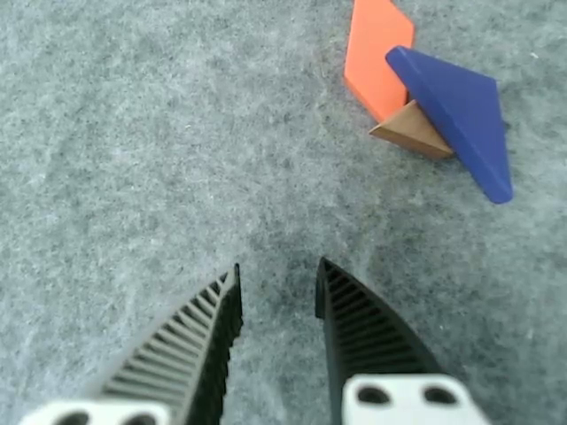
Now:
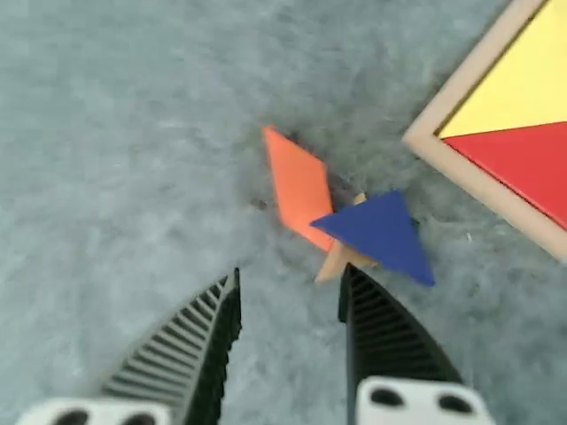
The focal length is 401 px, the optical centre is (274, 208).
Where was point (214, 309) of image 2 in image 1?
on the gripper
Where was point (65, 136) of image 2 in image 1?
out of view
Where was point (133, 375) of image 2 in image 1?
on the gripper
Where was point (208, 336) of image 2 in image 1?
on the gripper
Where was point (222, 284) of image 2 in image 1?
on the gripper
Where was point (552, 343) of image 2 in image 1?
out of view
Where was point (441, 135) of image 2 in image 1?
out of view
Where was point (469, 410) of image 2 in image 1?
on the gripper
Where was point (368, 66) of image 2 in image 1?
out of view
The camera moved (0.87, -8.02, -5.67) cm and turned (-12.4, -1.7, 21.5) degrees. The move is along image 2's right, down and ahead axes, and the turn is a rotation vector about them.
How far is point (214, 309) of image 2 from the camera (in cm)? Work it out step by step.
Match in image 1: it moves with the camera, so can't triangulate
Depth ≈ 10.2 cm
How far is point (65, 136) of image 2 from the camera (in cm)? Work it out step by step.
Match in image 1: out of view, so can't triangulate
Depth ≈ 20.8 cm
